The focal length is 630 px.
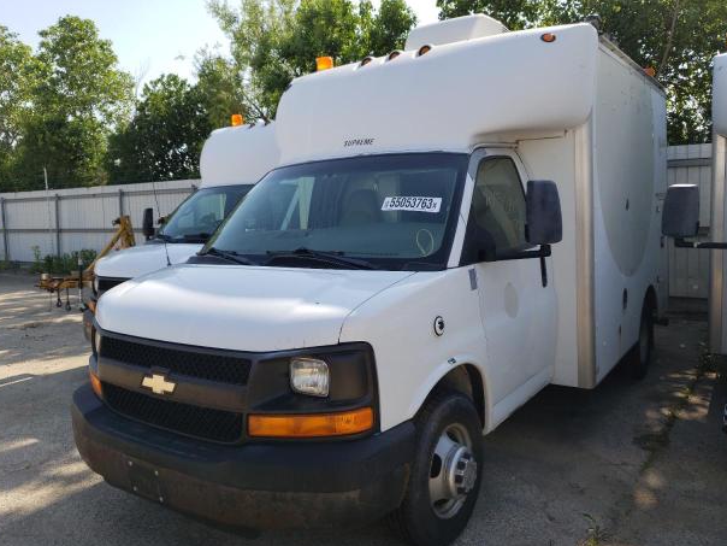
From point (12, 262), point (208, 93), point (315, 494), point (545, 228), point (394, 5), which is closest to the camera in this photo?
point (315, 494)

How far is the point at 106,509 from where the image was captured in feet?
12.8

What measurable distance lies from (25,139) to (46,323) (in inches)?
878

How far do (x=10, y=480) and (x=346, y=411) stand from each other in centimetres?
307

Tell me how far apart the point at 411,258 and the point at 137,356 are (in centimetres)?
145

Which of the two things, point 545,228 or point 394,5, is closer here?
point 545,228

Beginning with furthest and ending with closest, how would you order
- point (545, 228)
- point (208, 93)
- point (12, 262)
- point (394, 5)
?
point (208, 93), point (12, 262), point (394, 5), point (545, 228)

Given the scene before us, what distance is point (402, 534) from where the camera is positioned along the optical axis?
10.1 ft

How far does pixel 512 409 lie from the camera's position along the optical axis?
12.9 feet

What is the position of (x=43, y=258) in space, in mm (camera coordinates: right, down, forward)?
(-9583, -436, 19078)

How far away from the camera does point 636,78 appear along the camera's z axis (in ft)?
18.7

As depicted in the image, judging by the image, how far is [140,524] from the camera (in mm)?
3681

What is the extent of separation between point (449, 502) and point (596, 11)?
38.9 feet

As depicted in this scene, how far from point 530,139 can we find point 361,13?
1534 cm

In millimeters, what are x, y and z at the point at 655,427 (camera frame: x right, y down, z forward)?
(2321, 1224, 5009)

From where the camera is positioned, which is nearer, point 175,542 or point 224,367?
point 224,367

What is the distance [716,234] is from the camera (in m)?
4.89

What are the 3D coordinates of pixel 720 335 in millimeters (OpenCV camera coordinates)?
(2791, 489, 4917)

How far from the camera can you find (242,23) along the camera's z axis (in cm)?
2751

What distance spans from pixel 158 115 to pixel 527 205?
24.1m

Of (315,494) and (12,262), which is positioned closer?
(315,494)

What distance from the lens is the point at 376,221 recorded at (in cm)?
363

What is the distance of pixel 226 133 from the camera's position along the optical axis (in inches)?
325
